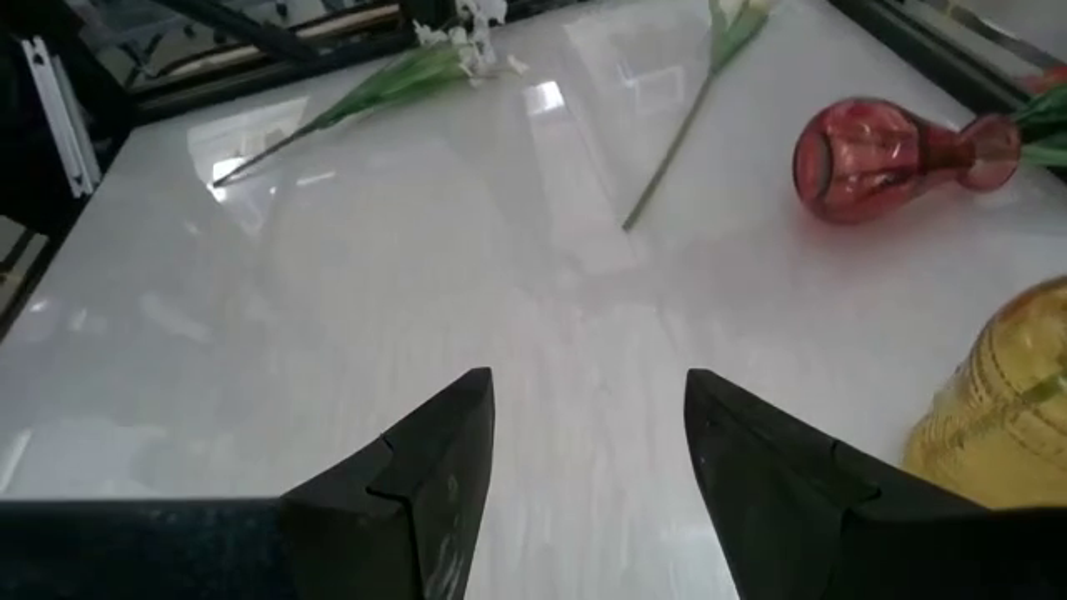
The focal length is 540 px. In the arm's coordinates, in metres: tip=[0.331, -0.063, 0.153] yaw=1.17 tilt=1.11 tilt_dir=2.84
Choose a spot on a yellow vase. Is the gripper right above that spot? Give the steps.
Yellow vase: pixel (987, 442)
Going straight down, the gripper lands at: (642, 598)
Error right in the image ≈ 0.123 m
Error up in the image ≈ 0.028 m
Image right, in the arm's axes = (cos(yaw), sin(yaw)) = (cos(1.17), sin(1.17)) = (0.390, 0.921)
Image up, in the arm's axes = (-sin(yaw), cos(yaw)) = (-0.921, 0.390)
Move = error right × image right + error up × image up = 0.123 × (0.390, 0.921) + 0.028 × (-0.921, 0.390) = (0.022, 0.124) m
New position = tip + move = (0.331, -0.063) + (0.022, 0.124) = (0.353, 0.061) m
Distance to move = √(0.022² + 0.124²) = 0.126 m
Lined up (within 0.02 m)? 0.126 ≥ 0.02, so no
